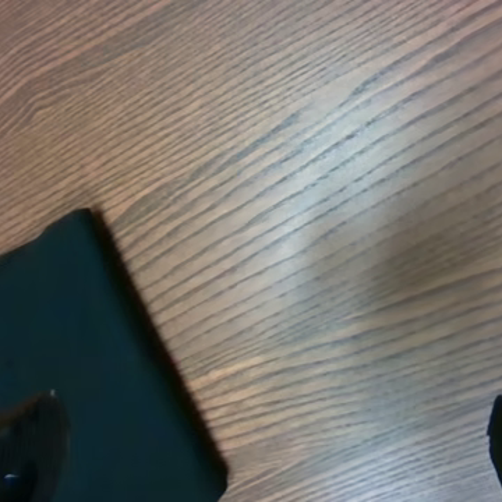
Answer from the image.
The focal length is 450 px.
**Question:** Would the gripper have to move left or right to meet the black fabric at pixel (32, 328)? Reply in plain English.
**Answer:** The lateral correction needed for the black fabric at pixel (32, 328) is to the left.

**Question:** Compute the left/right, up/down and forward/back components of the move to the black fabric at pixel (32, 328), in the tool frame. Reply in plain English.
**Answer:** The fingertips will meet the black fabric at pixel (32, 328) after a gripper-frame move of 17.3 cm left, 11.0 cm down and 19.0 cm forward.

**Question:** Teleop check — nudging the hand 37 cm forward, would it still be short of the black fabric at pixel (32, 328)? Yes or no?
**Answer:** No.

